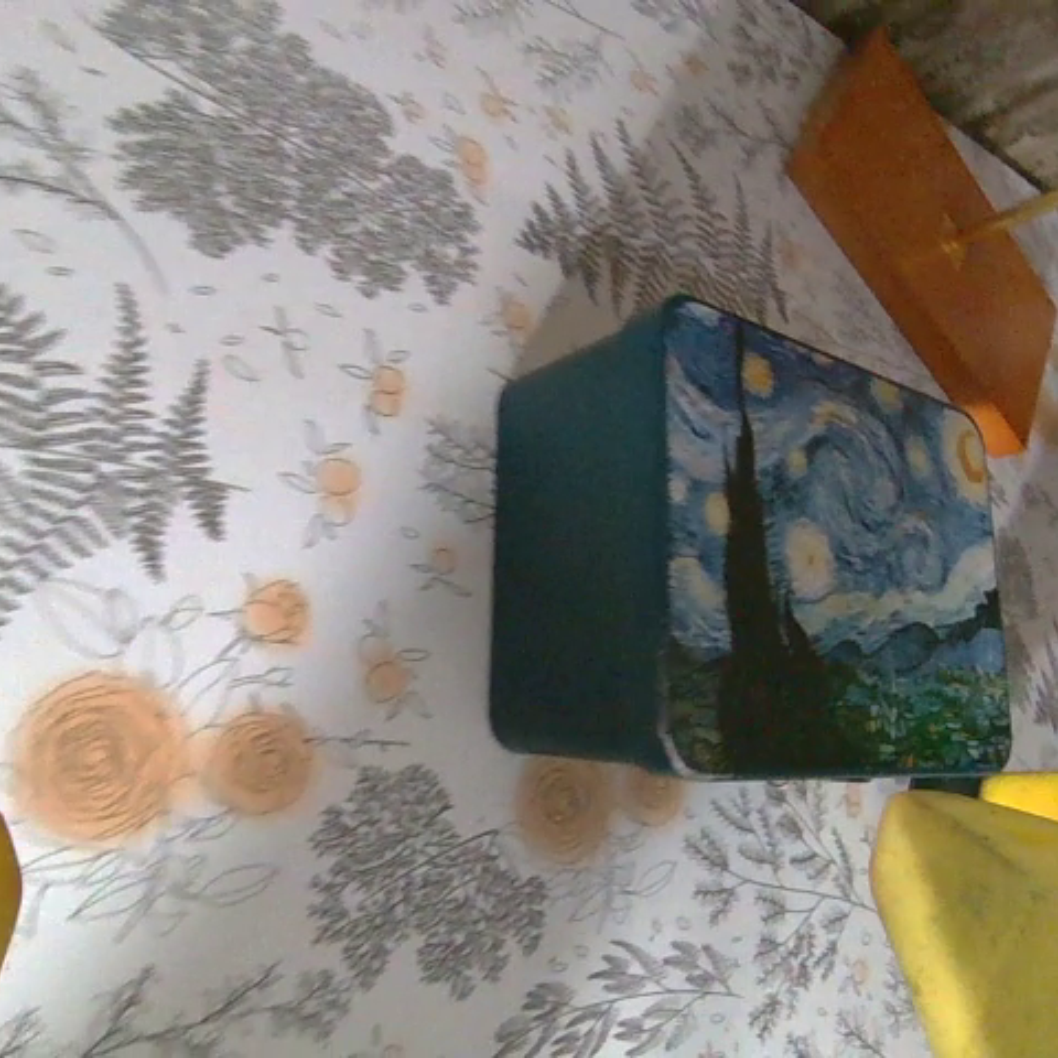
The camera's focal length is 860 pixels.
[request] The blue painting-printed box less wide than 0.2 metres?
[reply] Yes.
